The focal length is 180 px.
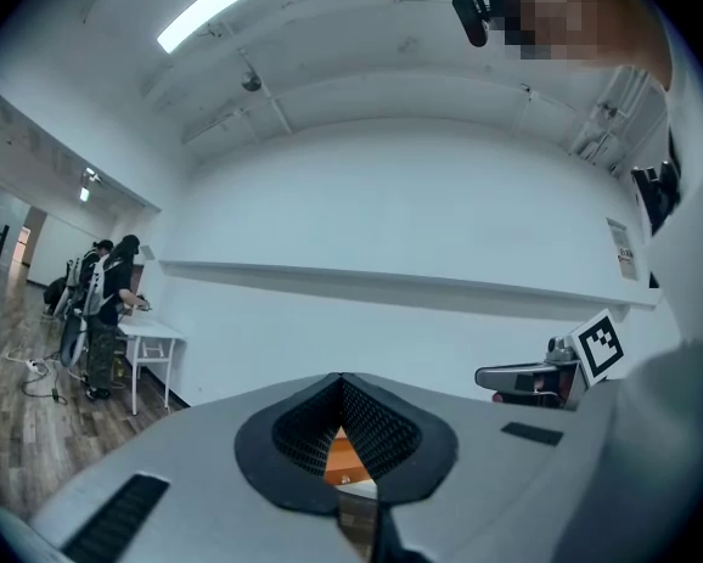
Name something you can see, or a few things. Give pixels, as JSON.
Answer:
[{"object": "orange box", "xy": [343, 457]}]

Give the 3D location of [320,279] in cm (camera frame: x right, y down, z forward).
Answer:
(-21.8, -1.7, 127.6)

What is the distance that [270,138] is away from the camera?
169.3cm

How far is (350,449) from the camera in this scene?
0.434 metres

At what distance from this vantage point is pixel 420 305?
111.0 cm

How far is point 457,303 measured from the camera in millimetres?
1069

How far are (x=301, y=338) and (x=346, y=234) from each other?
760mm

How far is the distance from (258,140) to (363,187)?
1.586 metres

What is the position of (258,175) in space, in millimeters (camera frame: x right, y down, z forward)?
(-889, -1037, 1515)

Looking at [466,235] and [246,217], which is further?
[246,217]

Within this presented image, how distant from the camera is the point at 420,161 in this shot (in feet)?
3.995

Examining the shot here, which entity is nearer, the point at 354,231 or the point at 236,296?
the point at 354,231

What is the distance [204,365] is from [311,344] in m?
1.085

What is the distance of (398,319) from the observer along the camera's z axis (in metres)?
1.112

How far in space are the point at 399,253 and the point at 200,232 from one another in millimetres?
1876

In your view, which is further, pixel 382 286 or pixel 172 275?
pixel 172 275

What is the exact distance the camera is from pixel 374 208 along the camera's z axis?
116.9 centimetres

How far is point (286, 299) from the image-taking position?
1282 millimetres
